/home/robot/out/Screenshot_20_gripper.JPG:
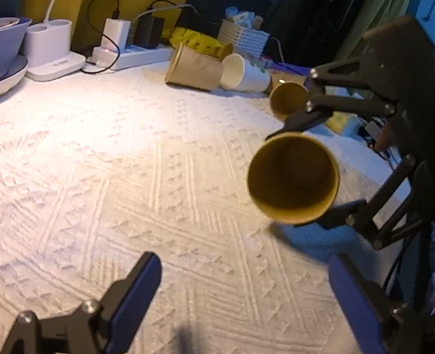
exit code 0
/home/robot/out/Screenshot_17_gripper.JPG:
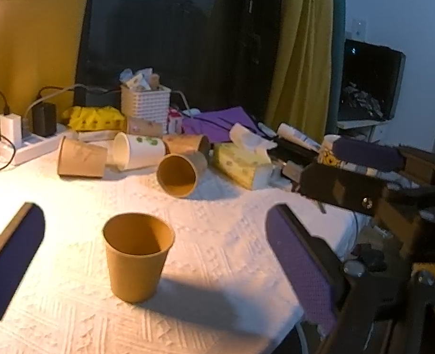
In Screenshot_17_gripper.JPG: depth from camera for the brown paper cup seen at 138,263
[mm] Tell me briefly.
Roughly 242 mm.
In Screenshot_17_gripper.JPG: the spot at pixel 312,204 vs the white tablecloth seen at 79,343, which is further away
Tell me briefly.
The spot at pixel 312,204, I'd say.
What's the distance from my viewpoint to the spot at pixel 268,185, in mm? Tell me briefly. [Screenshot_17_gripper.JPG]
It's 564 mm away.
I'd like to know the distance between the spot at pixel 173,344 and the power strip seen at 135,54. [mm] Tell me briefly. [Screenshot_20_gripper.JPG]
Best guess: 441 mm.
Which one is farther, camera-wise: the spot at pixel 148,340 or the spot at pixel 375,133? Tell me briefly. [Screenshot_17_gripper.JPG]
That's the spot at pixel 375,133.
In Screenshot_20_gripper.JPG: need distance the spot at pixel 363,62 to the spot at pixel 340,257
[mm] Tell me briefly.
About 141 mm apart.
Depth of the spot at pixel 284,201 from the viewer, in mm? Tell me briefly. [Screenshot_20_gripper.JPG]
Roughly 212 mm.
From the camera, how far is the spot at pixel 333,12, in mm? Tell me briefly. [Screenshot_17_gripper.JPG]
Roughly 1095 mm from the viewpoint.
